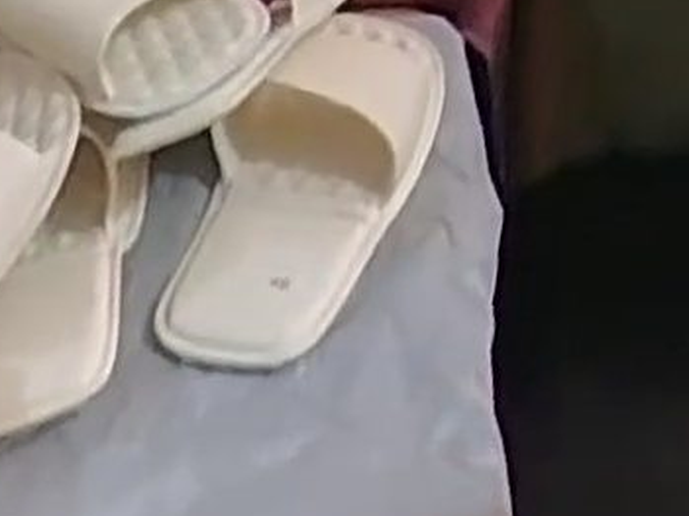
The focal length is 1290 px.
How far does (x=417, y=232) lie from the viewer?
2.069 ft

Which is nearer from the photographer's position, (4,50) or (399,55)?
(4,50)

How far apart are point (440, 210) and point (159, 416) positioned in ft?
0.574

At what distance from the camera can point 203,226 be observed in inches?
25.59

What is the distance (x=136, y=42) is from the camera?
617 mm

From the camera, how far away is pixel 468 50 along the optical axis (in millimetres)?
790

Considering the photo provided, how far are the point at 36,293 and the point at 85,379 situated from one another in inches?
2.74

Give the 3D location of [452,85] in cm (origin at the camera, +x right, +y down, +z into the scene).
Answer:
(6.1, -9.7, 72.4)

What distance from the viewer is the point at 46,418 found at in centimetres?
54.8

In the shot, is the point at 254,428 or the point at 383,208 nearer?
the point at 254,428

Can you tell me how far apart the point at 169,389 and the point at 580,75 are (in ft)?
1.826

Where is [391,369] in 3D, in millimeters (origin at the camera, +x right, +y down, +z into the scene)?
(21, 49, 572)

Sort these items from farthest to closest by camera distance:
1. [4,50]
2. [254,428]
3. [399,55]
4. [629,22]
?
[629,22]
[399,55]
[4,50]
[254,428]

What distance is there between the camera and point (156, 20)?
0.624 metres

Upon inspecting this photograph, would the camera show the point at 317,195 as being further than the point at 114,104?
Yes

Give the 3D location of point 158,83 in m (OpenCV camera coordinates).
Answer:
(-0.085, -0.080, 0.596)

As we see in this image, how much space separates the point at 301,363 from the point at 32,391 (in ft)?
0.373

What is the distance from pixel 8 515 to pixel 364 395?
0.500 feet

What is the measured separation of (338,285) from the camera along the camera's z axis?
0.605 m

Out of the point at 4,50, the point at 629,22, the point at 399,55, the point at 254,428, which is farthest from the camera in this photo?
the point at 629,22

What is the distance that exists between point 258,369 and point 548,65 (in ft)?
1.691

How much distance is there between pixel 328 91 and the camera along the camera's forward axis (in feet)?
2.090

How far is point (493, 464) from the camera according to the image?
1.780 feet
